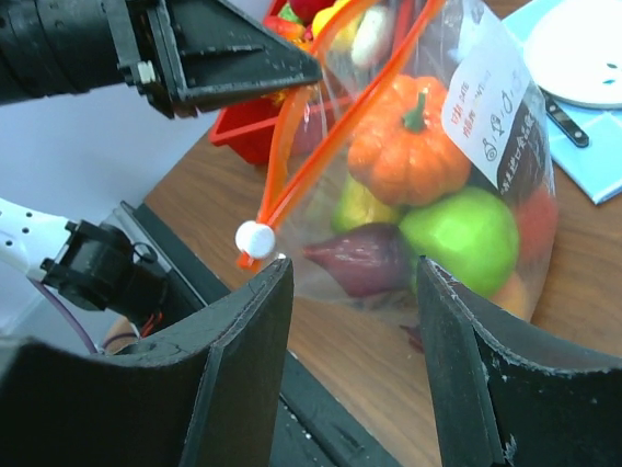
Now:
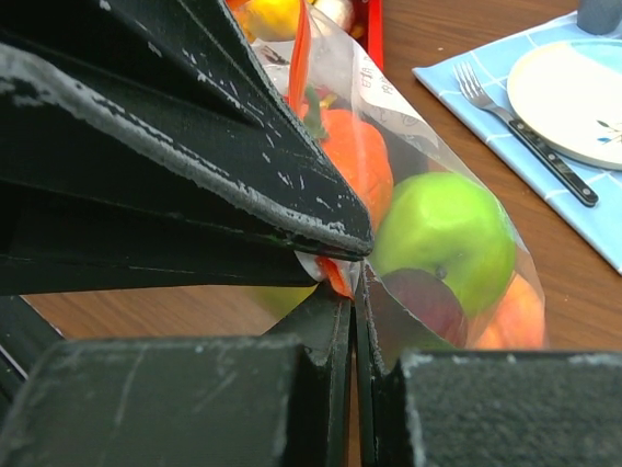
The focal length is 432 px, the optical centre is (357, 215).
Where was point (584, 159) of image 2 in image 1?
[584, 105]
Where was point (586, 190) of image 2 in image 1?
[578, 133]
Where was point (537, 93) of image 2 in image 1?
[554, 49]
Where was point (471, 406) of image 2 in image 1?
on the gripper
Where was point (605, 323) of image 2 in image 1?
[572, 245]
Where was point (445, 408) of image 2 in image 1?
on the gripper
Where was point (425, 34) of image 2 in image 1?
hidden
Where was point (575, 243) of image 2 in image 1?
[562, 181]
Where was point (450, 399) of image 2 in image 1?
on the gripper
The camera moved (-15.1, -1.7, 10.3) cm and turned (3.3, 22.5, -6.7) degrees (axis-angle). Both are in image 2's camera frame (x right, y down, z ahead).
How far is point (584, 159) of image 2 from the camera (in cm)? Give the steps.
In image 1: (584, 105)
Lens distortion: small
Corrected for the turn = (584, 105) rotated by (-3.3, -22.5, 6.7) degrees = (404, 157)
Parallax in x = 404 - 584 = -180 px
Pixels from centre = 404 - 357 = 47 px
Depth = (focal length × move right - pixels from centre × move ahead) / parallax = (432 × (-15.1) - 47 × 10.3) / (-180) = (-6523.2 - 484.1) / (-180) = -7007.3 / (-180) = 38.9 cm
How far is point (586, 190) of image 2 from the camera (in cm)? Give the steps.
In image 1: (578, 133)
Lens distortion: small
Corrected for the turn = (578, 133) rotated by (-3.3, -22.5, 6.7) degrees = (397, 180)
Parallax in x = 397 - 586 = -189 px
Pixels from centre = 397 - 357 = 40 px
Depth = (focal length × move right - pixels from centre × move ahead) / parallax = (432 × (-15.1) - 40 × 10.3) / (-189) = (-6523.2 - 412) / (-189) = -6935.2 / (-189) = 36.7 cm
